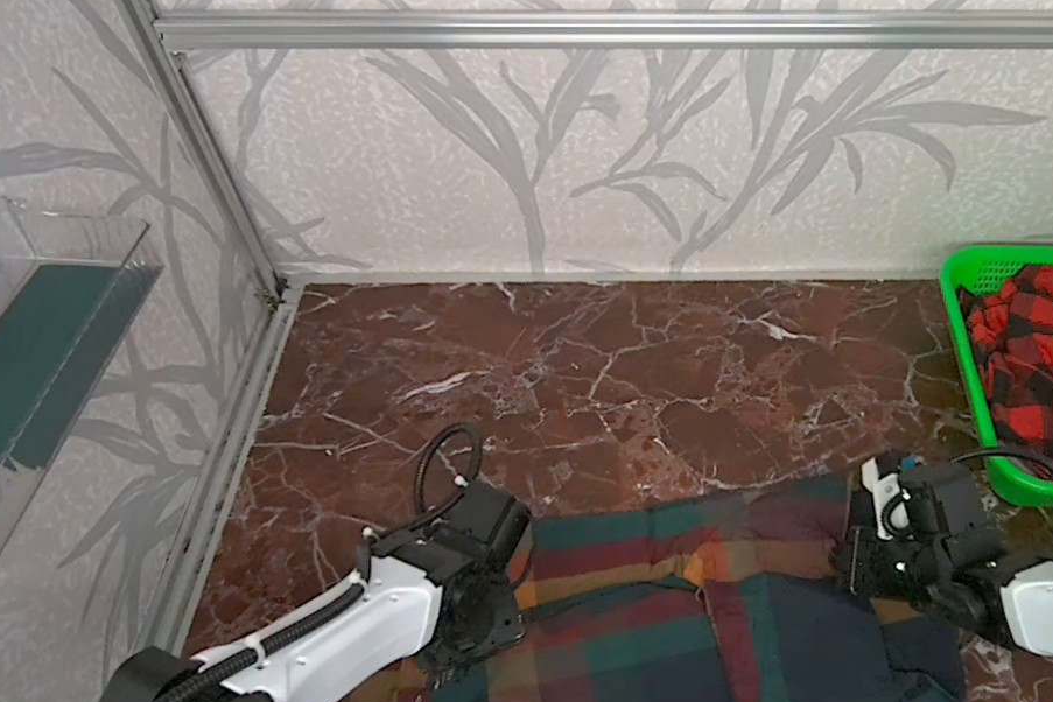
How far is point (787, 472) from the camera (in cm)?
104.3
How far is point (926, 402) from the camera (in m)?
1.110
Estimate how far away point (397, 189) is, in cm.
117.7
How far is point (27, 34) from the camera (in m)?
0.806
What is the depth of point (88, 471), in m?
0.890
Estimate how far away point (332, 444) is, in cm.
106.6
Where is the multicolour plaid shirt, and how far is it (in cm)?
(660, 627), 88.0 cm
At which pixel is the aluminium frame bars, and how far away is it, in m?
(184, 35), 0.965 m
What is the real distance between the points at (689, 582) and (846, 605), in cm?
16.6
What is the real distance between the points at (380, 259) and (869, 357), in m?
0.721
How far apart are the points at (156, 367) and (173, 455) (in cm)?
11.3
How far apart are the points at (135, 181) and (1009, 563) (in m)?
0.986
